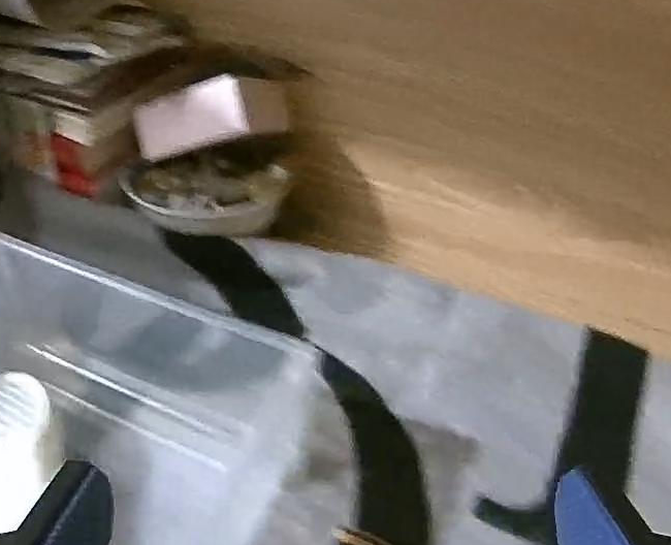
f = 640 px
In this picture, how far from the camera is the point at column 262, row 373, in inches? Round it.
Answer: 10 inches.
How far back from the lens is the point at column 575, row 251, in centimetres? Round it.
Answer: 39 centimetres.
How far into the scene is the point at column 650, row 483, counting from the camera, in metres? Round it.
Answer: 0.28 metres.
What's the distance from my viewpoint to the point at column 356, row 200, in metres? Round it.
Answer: 0.44 metres.
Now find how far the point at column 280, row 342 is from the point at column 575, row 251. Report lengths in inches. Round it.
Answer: 9 inches.
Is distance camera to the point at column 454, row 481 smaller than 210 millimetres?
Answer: No.
